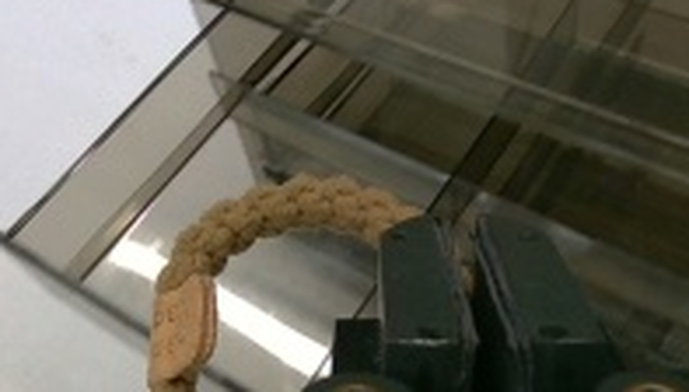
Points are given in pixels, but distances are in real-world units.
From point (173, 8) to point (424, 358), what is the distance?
31.3 centimetres

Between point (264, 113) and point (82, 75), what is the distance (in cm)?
15.4

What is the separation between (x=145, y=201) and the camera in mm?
197

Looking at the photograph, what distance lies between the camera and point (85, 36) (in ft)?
1.166

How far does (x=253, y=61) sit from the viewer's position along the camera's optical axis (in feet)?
0.682

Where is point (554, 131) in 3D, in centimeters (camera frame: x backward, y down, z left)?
(-15.4, -1.3, -4.3)

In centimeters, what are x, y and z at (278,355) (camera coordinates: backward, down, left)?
(-24.5, 5.2, 2.1)

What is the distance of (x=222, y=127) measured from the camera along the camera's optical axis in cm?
21.2

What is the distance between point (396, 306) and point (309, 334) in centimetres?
16.8

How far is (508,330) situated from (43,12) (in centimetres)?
34.6

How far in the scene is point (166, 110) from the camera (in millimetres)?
190

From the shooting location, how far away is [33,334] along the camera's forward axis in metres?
0.263

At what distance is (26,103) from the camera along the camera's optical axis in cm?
33.4

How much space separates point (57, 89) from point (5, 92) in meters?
0.024

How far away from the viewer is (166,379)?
99mm

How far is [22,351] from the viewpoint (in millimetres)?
259

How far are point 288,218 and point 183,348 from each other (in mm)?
30

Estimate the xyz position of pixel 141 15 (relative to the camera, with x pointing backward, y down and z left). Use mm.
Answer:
(-360, -83, 93)
